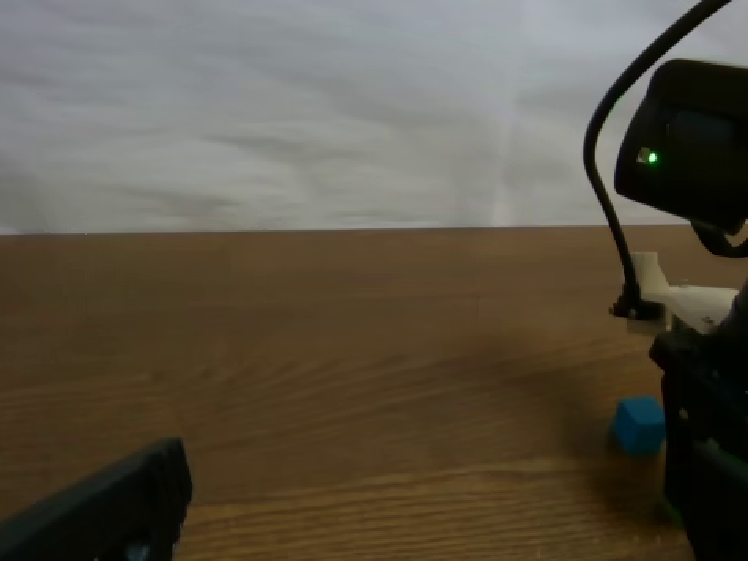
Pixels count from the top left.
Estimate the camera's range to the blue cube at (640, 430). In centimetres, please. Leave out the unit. 33.8
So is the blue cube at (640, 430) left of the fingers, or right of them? right
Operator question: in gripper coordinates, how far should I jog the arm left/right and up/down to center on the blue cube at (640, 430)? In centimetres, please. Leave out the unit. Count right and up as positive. 12.8, -16.4
